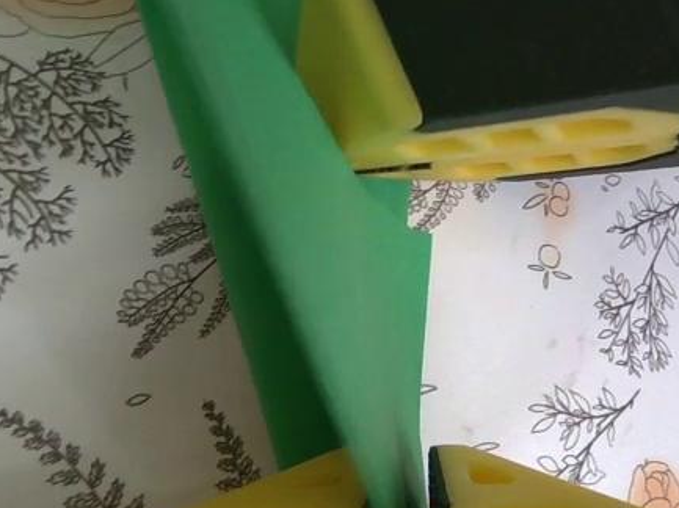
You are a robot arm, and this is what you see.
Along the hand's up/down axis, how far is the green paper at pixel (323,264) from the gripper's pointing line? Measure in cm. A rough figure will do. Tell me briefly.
Looks like 2 cm up.

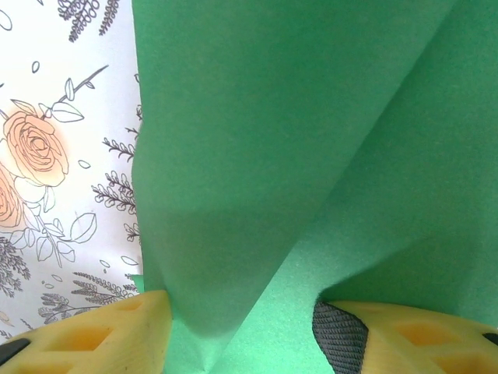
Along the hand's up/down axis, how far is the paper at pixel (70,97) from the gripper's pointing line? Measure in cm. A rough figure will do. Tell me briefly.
Looks like 6 cm up.

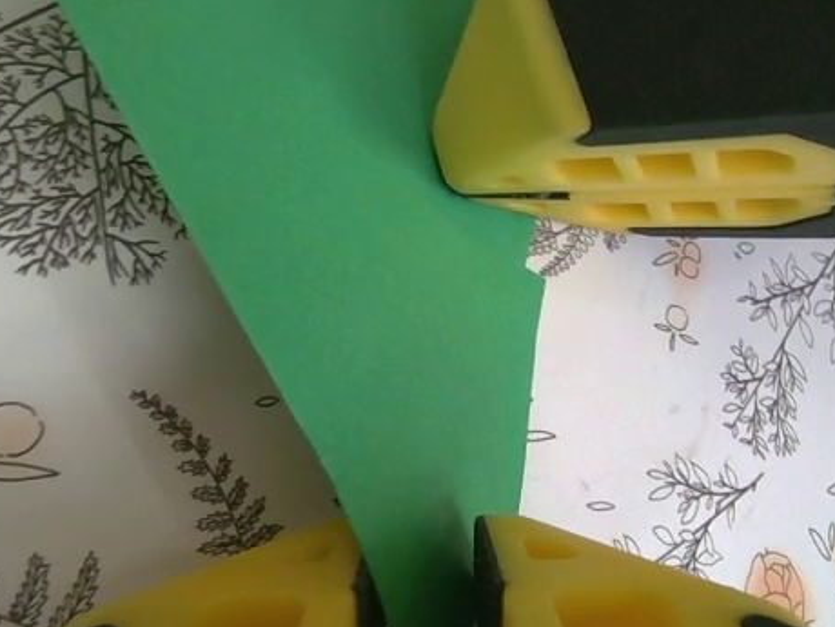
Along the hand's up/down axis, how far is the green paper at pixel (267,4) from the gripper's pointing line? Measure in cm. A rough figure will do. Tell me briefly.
Looks like 6 cm up.

